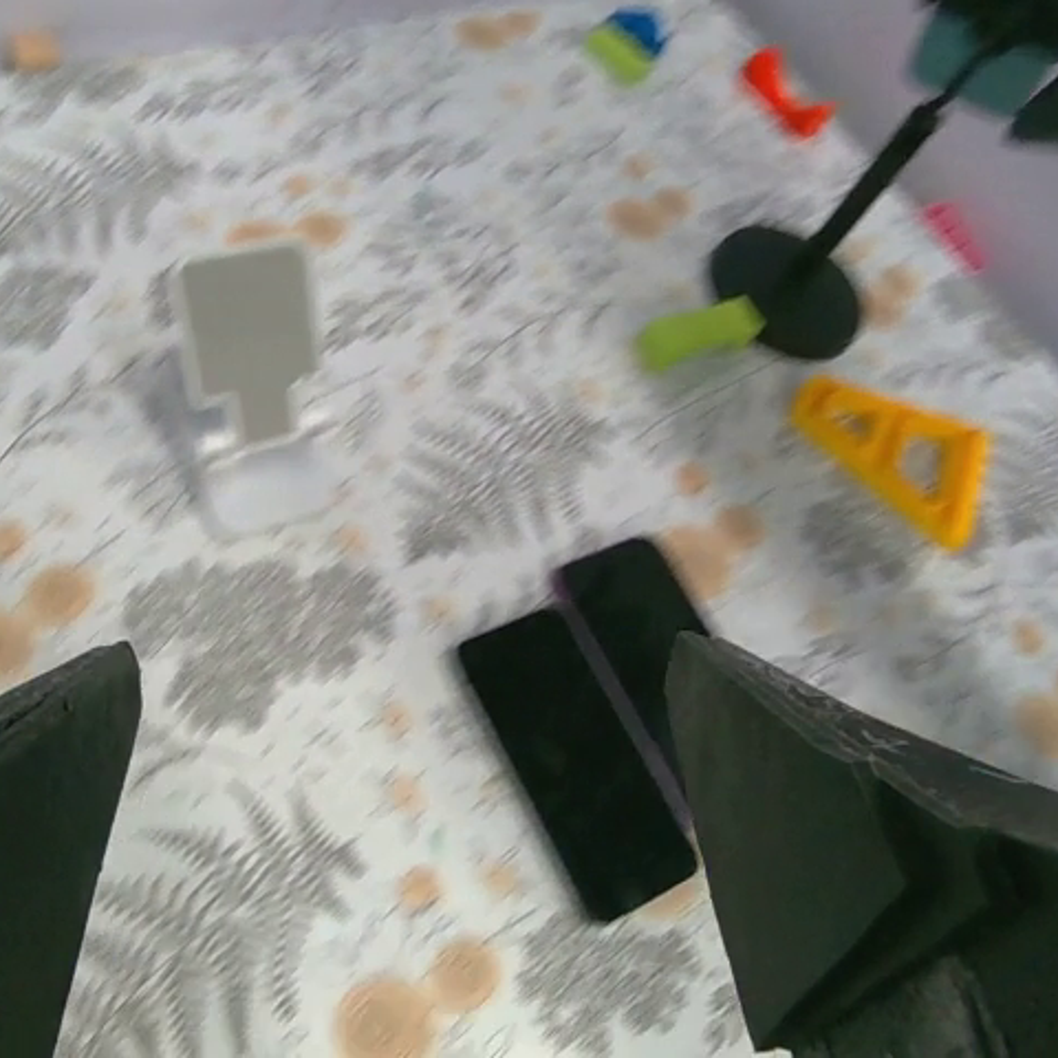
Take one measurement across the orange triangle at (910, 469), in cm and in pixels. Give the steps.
Physical size ≈ 11.2 cm
Opposite edges: (804, 435), (978, 491)
Size in pixels = √((978 − 804)² + (491 − 435)²) = 183 px
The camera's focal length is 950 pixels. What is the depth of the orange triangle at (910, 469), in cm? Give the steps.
Depth = focal length × physical size ÷ size in pixels = 950 × 11.2 ÷ 183 = 58.1 cm
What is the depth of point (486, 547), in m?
0.505
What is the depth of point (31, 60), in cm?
59.5
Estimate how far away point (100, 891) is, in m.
0.388
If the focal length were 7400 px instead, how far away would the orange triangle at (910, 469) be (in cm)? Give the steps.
Depth = focal length × physical size ÷ size in pixels = 7400 × 11.2 ÷ 183 = 452.9 cm
